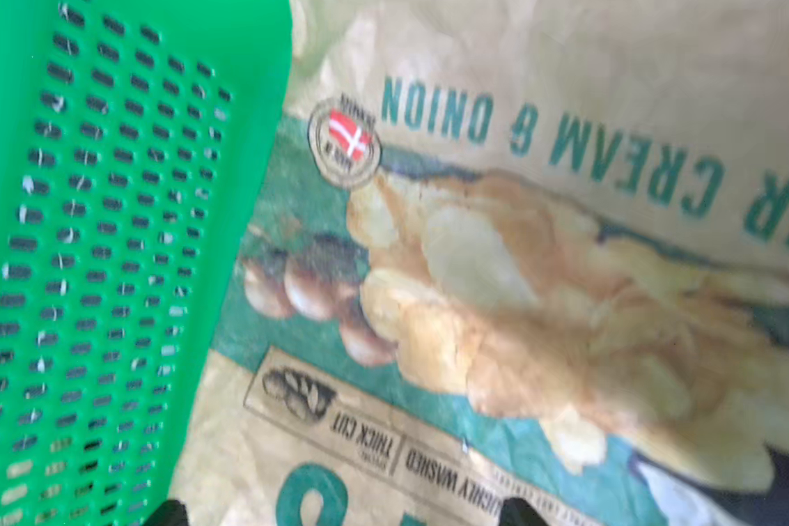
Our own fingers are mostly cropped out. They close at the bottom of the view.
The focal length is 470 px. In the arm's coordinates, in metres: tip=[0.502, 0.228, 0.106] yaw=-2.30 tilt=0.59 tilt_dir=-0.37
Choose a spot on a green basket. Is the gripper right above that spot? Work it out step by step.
Green basket: at (106, 96)
Where the gripper would land: (388, 437)
Error right in the picture ≈ -0.080 m
Error up in the picture ≈ 0.099 m
Picture right, in the arm's axes = (cos(yaw), sin(yaw)) = (cos(-2.30), sin(-2.30)) = (-0.666, -0.746)
Picture up, in the arm's axes = (-sin(yaw), cos(yaw)) = (0.746, -0.666)
Move = error right × picture right + error up × picture up = -0.080 × (-0.666, -0.746) + 0.099 × (0.746, -0.666) = (0.127, -0.006) m
New position = tip + move = (0.502, 0.228) + (0.127, -0.006) = (0.629, 0.222) m
Distance to move = √(0.127² + (-0.006)²) = 0.127 m
Lined up (within 0.02 m)? 0.127 ≥ 0.02, so no
